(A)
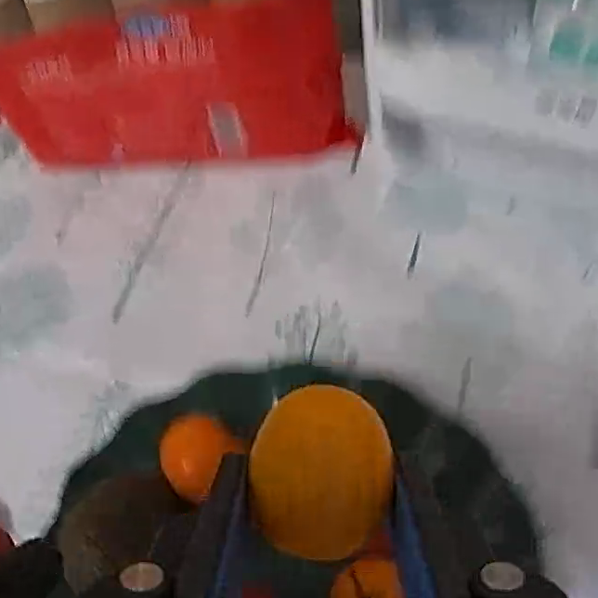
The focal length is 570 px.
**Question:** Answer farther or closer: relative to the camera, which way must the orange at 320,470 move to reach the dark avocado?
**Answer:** Farther

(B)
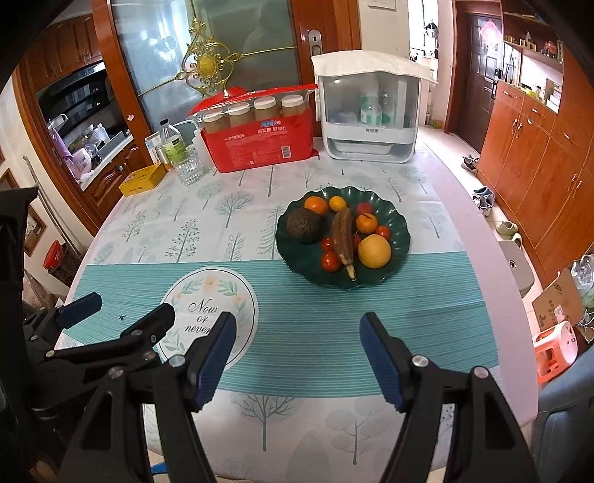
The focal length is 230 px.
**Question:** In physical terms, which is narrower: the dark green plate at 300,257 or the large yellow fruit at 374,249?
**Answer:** The large yellow fruit

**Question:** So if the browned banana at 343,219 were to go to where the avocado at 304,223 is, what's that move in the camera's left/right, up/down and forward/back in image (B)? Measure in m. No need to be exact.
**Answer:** Left by 0.06 m; down by 0.01 m; forward by 0.01 m

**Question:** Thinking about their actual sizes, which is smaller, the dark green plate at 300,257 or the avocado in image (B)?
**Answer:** The avocado

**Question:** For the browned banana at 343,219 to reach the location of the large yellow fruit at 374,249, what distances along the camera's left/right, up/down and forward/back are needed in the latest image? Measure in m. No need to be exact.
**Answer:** Right by 0.04 m; down by 0.05 m; back by 0.03 m

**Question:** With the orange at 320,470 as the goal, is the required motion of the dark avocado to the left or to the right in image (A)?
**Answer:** Right

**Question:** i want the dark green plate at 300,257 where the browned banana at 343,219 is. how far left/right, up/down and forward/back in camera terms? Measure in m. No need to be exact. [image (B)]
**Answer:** Right by 0.07 m; up by 0.06 m; back by 0.02 m

